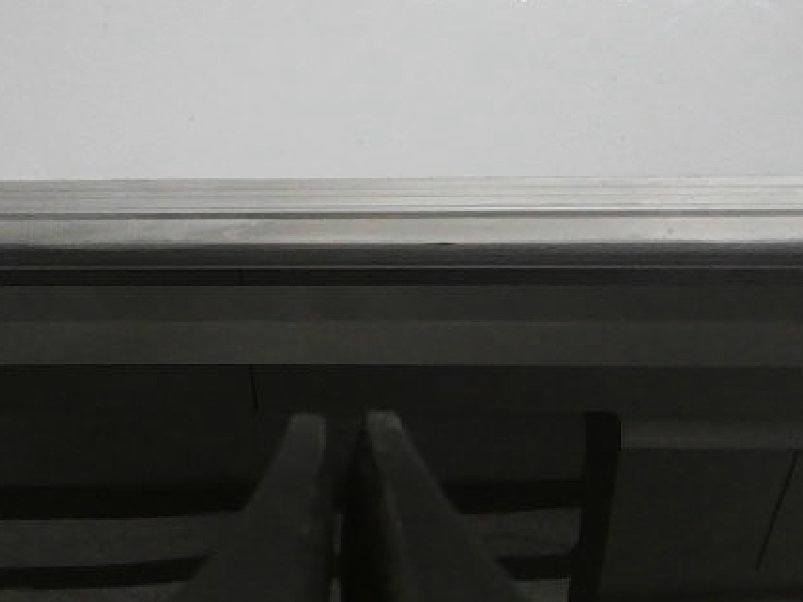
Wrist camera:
* **forward distance from the fingertips along the tool axis to the whiteboard located at x=206, y=6:** 0.165 meters
* **lateral correction for the whiteboard located at x=206, y=6:** left
